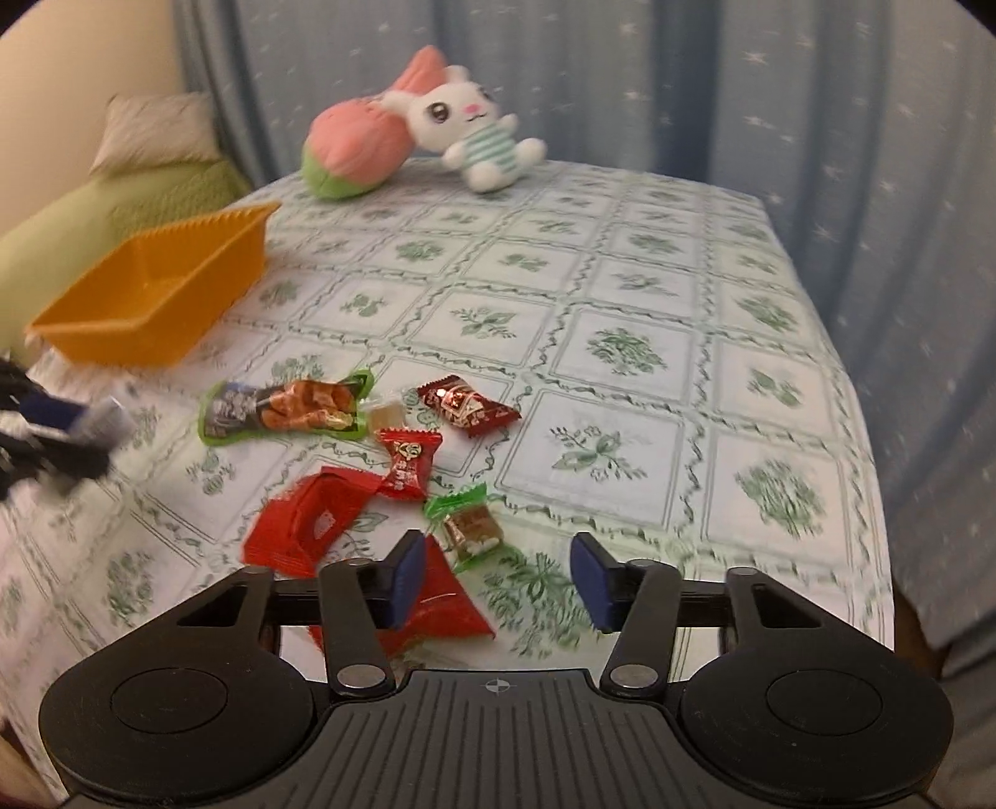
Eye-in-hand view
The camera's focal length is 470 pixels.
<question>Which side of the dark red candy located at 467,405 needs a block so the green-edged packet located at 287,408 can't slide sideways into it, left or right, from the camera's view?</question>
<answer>Left.</answer>
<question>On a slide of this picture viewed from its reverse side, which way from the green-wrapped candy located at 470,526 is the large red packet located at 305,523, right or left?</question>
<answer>Right.</answer>
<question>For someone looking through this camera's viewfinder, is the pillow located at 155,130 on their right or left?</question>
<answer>Left.</answer>
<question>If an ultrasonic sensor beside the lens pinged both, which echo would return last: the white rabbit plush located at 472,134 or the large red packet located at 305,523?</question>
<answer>The white rabbit plush.</answer>
